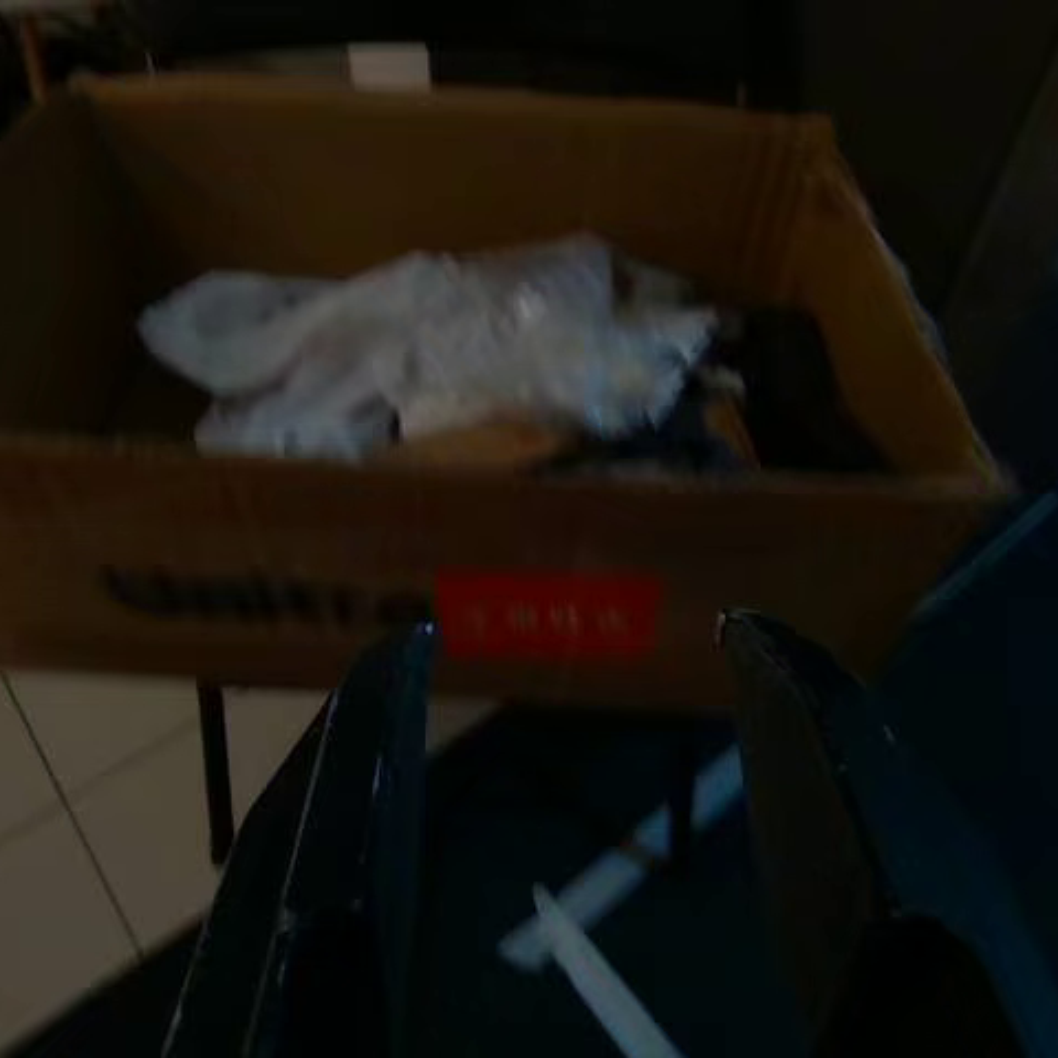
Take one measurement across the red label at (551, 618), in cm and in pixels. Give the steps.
Actual size ≈ 9.7 cm
Opposite edges: (434, 616), (659, 620)
Apparent size = √((659 − 434)² + (620 − 616)²) = 225 px
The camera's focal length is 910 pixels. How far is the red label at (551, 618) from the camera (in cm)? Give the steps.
Distance = focal length × actual size ÷ apparent size = 910 × 9.7 ÷ 225 = 39.2 cm
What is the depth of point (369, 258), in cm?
59.5
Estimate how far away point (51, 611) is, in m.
0.408
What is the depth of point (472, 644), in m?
0.408
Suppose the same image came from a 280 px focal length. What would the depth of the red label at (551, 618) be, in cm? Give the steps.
Distance = focal length × actual size ÷ apparent size = 280 × 9.7 ÷ 225 = 12.1 cm
